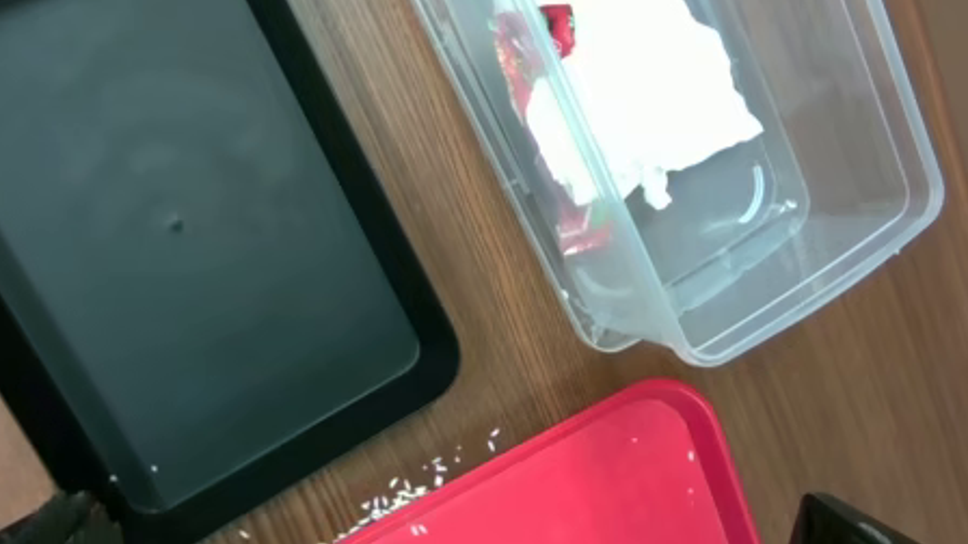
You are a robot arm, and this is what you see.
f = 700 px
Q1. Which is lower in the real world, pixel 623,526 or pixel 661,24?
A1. pixel 623,526

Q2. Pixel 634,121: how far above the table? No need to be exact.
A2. 1in

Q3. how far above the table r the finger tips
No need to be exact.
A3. 11in

